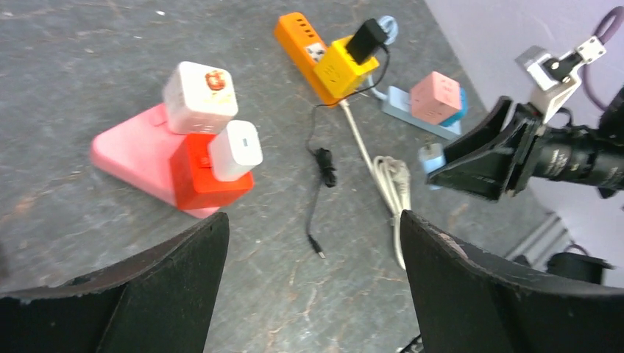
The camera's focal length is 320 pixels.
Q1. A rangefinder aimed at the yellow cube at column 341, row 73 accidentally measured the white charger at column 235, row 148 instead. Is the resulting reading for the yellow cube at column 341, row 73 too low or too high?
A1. too low

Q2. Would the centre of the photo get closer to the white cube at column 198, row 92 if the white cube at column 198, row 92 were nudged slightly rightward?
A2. yes

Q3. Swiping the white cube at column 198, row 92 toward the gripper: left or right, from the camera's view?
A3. right

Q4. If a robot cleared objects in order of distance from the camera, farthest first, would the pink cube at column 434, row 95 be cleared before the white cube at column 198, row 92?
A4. yes

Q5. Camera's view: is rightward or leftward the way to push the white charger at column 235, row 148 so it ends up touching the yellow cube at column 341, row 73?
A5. rightward

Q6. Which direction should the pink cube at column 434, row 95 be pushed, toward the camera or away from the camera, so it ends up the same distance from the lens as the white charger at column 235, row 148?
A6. toward the camera

